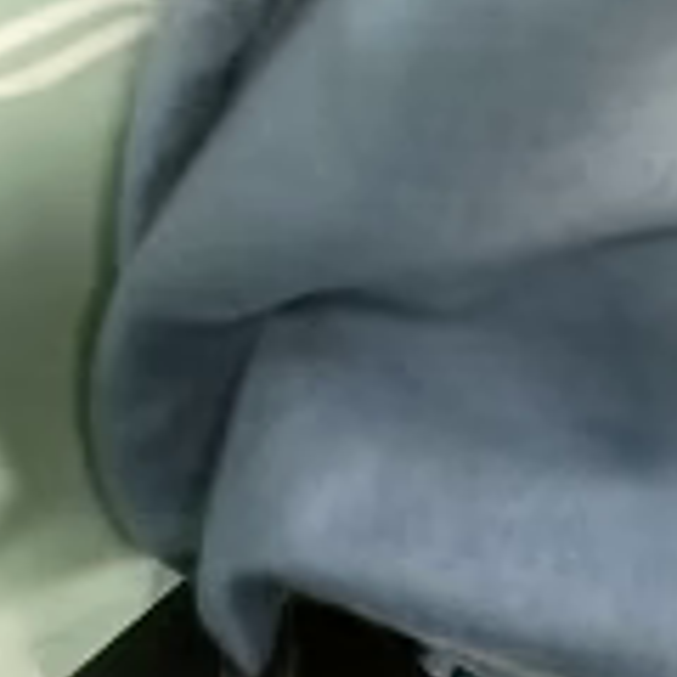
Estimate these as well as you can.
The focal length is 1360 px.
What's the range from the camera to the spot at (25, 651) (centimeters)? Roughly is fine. 17 centimeters
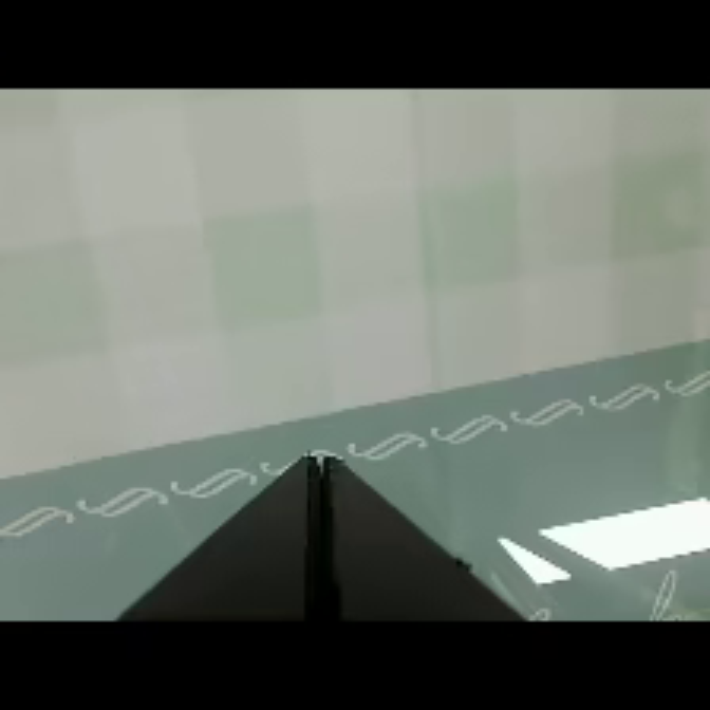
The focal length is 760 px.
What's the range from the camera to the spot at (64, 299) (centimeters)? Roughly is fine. 27 centimeters
